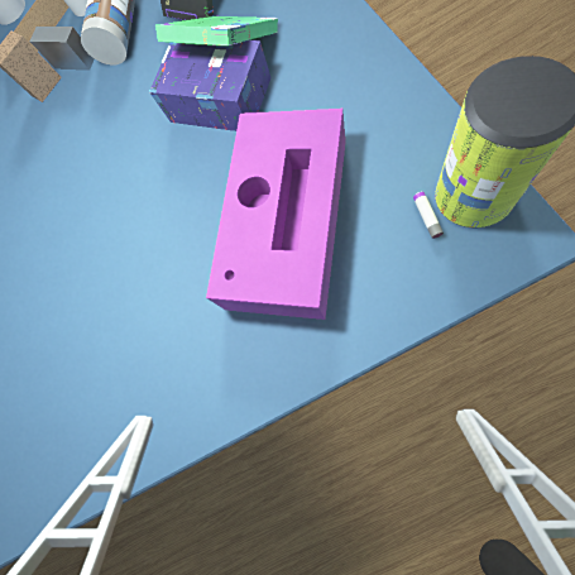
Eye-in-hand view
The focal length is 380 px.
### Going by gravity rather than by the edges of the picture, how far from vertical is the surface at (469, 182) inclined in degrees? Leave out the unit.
0

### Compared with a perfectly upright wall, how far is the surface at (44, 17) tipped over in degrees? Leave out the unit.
0

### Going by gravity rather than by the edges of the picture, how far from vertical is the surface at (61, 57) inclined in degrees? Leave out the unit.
0

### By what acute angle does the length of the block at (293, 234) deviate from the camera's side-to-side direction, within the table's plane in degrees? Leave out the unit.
82

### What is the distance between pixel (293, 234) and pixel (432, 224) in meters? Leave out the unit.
0.125

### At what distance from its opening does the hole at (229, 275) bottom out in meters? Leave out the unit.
0.010

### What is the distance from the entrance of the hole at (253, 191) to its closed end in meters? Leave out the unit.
0.033

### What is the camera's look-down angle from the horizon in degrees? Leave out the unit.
70

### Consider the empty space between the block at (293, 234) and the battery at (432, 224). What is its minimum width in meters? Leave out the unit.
0.069

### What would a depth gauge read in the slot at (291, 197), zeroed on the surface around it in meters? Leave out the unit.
0.034

